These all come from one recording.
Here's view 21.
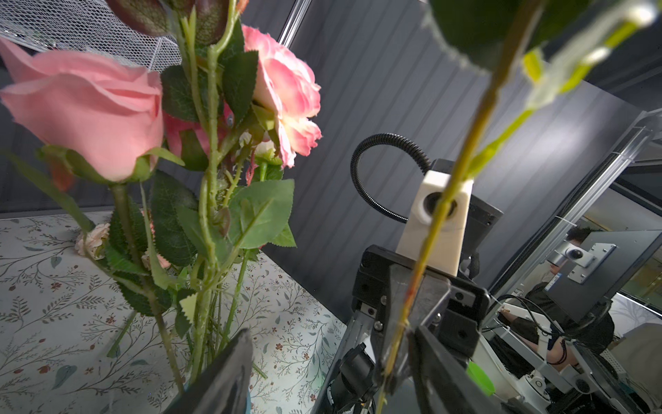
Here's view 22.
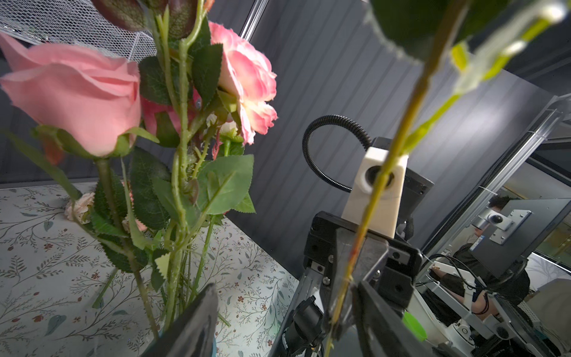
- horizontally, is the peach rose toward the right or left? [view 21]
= left
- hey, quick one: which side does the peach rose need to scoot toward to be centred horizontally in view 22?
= right
